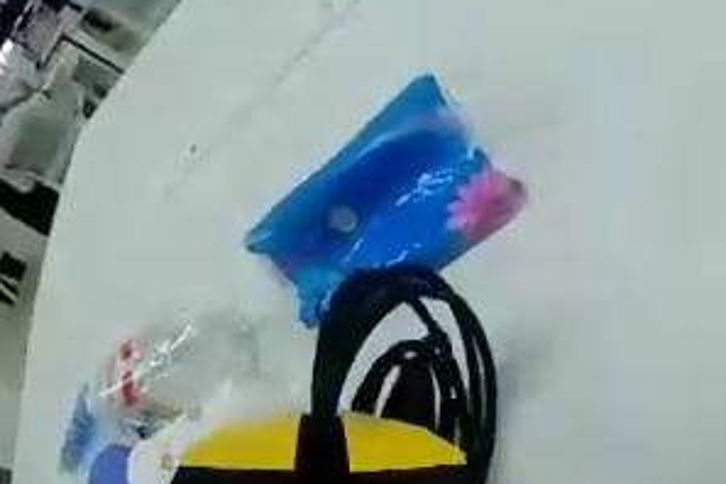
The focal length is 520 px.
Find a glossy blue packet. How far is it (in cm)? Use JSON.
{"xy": [385, 199], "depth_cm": 25.5}
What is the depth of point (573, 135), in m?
0.211
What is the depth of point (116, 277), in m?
0.543
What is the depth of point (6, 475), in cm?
148.6
